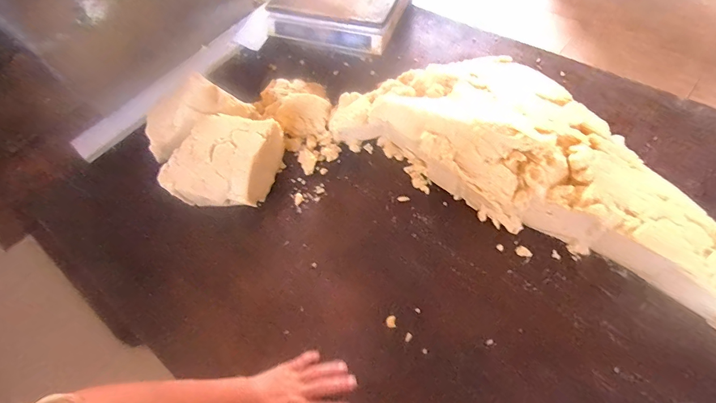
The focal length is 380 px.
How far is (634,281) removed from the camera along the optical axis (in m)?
0.642

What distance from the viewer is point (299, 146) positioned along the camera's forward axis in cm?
88.9

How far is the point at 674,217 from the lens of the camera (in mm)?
603

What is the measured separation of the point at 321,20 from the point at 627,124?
0.780 meters

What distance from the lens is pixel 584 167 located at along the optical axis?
24.17 inches

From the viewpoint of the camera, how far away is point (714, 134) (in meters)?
0.803

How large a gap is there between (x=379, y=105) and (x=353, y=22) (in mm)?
278

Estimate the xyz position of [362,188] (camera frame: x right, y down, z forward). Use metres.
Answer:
(0.009, -0.029, 0.829)

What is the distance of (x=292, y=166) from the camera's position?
871 millimetres

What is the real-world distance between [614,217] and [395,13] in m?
0.726

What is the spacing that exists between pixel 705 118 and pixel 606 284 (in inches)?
19.52

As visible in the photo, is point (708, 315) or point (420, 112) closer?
point (708, 315)

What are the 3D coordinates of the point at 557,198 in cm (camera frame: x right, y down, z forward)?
(32.7, -0.5, 61.9)

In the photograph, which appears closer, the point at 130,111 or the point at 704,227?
the point at 704,227

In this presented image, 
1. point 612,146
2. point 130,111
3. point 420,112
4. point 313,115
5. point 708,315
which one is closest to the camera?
point 708,315

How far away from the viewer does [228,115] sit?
33.13 inches

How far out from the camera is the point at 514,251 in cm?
70.4

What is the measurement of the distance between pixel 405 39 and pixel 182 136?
68.1cm

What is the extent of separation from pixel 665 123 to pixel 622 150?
0.263 meters

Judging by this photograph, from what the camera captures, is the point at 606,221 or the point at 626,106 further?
the point at 626,106

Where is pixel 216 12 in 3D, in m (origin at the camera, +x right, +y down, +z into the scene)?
(-0.468, -0.623, 1.243)

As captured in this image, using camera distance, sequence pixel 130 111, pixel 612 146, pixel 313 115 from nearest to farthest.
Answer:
pixel 612 146 < pixel 313 115 < pixel 130 111

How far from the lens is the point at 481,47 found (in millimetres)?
1055
